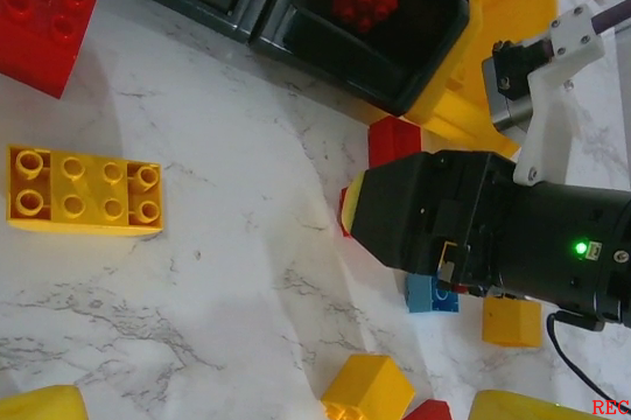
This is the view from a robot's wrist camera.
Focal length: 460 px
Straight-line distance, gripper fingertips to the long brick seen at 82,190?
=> 5.5 inches
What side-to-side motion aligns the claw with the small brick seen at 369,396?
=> right by 2.0 inches
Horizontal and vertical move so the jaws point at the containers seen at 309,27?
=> right by 0.6 inches; up by 2.6 inches
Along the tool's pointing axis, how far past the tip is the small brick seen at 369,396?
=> 4.6 inches
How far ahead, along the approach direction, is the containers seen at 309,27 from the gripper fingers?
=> 8.3 inches
